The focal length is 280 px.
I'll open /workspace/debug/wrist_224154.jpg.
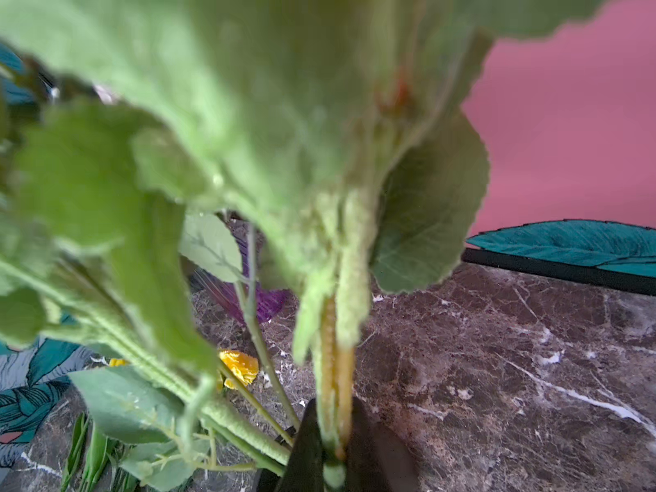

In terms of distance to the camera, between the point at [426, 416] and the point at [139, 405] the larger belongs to the point at [426, 416].
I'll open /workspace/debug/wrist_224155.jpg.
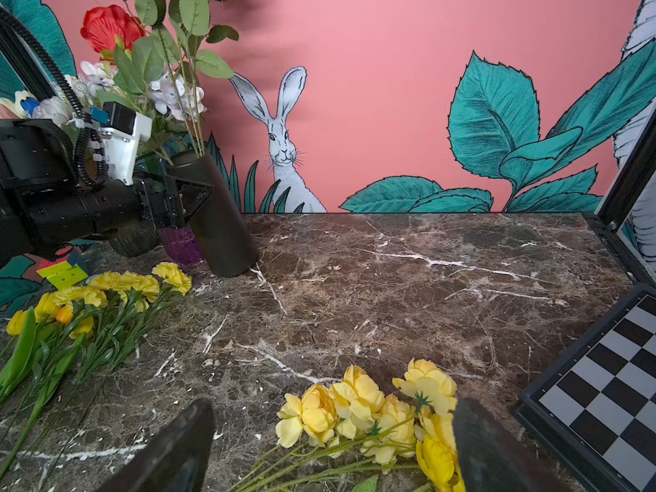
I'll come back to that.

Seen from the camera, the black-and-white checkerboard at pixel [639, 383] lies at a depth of 276 mm.
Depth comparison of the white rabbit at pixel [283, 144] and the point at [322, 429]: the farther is the white rabbit at pixel [283, 144].
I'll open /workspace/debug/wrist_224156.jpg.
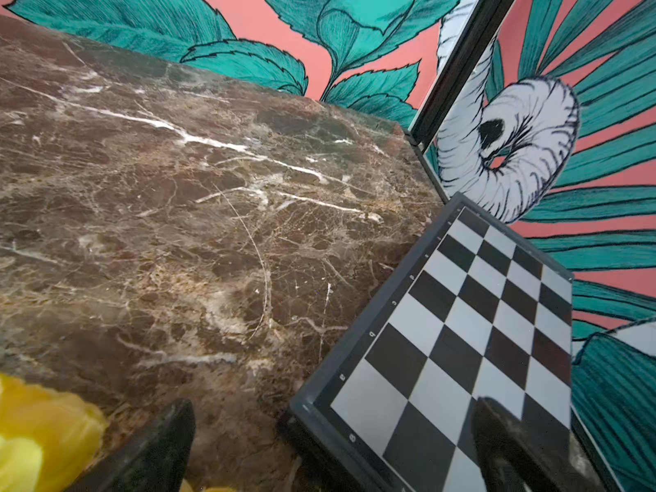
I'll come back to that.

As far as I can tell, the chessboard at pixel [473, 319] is 177 mm from the camera.
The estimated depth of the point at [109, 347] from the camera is 141 mm.
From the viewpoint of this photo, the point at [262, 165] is 271 mm away.
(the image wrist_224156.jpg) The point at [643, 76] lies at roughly 237 mm from the camera.
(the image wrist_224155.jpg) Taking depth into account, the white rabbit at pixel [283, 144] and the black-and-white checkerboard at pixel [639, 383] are 648 mm apart.
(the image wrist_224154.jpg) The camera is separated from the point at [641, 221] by 301 mm.
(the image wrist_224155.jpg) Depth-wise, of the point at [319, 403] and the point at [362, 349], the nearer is the point at [319, 403].
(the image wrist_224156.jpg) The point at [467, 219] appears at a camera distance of 253 mm.
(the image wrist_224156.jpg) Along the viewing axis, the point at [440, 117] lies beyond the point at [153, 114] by 200 mm.
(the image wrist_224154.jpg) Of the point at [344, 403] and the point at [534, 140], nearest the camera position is the point at [344, 403].
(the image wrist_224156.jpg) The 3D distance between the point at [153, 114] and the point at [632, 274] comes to 451 mm.
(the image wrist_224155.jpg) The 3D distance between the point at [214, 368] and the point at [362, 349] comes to 220 mm.
